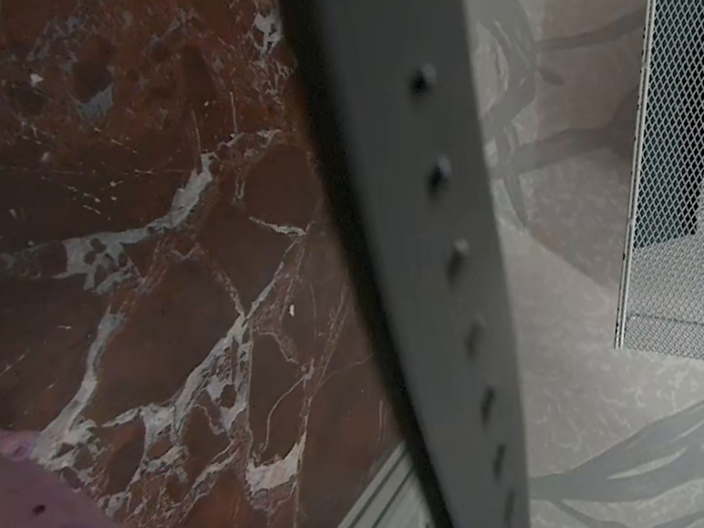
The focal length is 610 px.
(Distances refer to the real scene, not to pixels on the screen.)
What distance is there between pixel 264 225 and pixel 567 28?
36.7 cm

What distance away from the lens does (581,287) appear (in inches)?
23.96

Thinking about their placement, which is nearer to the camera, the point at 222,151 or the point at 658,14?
the point at 222,151

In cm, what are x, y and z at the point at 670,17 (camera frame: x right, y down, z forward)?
(23.9, -17.7, 41.5)

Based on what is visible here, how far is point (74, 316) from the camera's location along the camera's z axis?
27.8 cm

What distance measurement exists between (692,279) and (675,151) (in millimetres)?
146

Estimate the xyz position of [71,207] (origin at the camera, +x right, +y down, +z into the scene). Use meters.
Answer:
(-0.099, -0.021, 0.270)

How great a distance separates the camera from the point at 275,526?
16.88 inches

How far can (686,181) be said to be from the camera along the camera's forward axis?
45.1 centimetres

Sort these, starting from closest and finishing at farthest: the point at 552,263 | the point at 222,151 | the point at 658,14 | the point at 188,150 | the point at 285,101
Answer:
the point at 188,150, the point at 222,151, the point at 285,101, the point at 658,14, the point at 552,263

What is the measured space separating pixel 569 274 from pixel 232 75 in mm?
406

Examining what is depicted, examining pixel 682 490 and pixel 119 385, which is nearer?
pixel 119 385

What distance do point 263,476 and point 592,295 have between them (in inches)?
14.38

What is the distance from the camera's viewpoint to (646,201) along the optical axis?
460 millimetres

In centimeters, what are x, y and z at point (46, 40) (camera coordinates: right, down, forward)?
(-10.1, -7.4, 25.1)

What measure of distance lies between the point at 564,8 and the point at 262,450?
0.447 metres

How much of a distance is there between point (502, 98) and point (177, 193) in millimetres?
388

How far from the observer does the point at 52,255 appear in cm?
26.6

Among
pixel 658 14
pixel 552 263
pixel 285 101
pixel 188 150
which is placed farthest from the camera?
pixel 552 263

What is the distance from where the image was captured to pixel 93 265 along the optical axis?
28.2 centimetres

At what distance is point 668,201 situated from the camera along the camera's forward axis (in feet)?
1.505

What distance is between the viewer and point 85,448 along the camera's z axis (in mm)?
291

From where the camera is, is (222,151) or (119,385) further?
(222,151)
